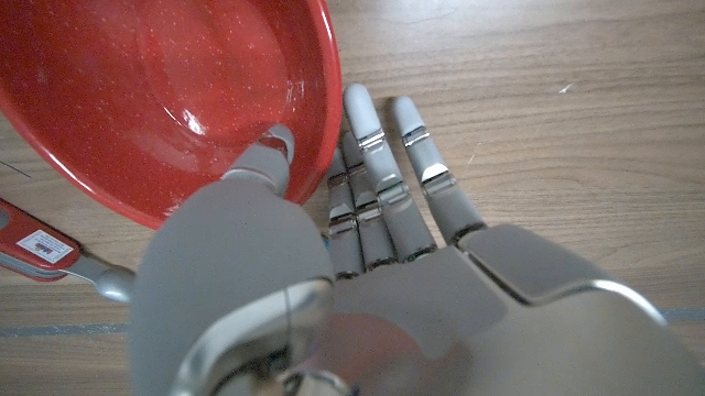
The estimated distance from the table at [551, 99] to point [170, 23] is 24.4 centimetres.
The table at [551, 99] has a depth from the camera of 16.3 centimetres.
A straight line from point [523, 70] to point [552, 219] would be 12.3 centimetres long.
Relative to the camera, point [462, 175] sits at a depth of 19.0 centimetres.
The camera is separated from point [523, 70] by 15.5 centimetres.
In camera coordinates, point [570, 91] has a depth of 16.0 centimetres.
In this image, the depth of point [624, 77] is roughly 15.6 centimetres.
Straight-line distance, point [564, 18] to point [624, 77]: 5.8 centimetres.
